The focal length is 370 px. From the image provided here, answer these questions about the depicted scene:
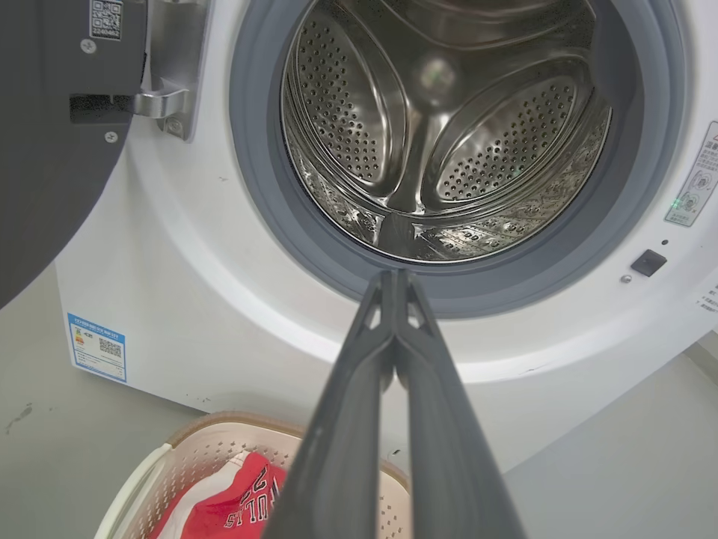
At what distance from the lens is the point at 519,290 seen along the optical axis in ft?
1.151

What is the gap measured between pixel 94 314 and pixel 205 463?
8.40 inches

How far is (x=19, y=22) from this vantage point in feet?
0.609

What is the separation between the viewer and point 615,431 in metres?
0.840

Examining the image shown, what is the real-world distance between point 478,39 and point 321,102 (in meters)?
0.284

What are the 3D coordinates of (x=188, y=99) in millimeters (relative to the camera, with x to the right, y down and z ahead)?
(-130, -131, 294)

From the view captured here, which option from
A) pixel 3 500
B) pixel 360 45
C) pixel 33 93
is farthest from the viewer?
pixel 360 45

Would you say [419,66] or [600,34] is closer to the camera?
[600,34]

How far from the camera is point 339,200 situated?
2.310ft

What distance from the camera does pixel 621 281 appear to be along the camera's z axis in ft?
1.057

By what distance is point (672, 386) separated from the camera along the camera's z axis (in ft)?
3.482

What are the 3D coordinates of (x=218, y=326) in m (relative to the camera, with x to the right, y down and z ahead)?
(-0.152, 0.062, 0.424)

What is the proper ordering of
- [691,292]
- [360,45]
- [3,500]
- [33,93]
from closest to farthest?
[33,93] < [691,292] < [3,500] < [360,45]

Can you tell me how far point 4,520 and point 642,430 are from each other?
3.955ft

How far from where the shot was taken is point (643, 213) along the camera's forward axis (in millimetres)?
281

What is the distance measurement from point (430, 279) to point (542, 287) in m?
0.122

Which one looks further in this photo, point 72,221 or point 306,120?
point 306,120

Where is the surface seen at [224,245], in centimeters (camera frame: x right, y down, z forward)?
(-13.1, -2.3, 38.0)

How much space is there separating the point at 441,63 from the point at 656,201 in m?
0.429

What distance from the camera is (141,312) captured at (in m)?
0.433

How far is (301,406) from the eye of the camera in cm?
49.3

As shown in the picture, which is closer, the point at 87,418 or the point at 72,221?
the point at 72,221

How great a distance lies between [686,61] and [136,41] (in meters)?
0.354
